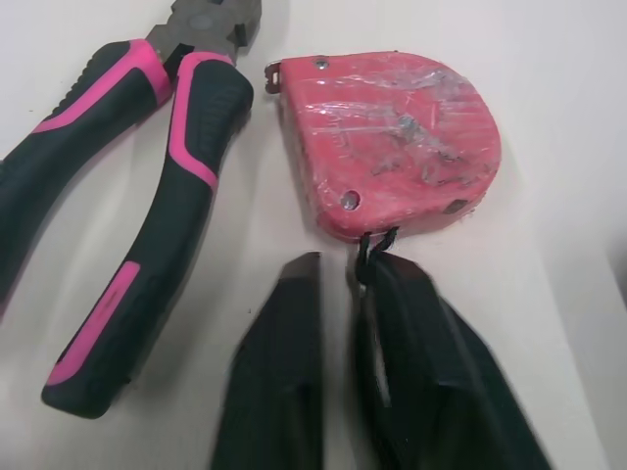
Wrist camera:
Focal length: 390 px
The tape measure at (x=392, y=136) is at a depth of 10.2 centimeters.
The pliers at (x=184, y=204) is at a depth of 9.2 centimeters.
Pixel (x=590, y=374) is at a depth of 9.4 centimeters.
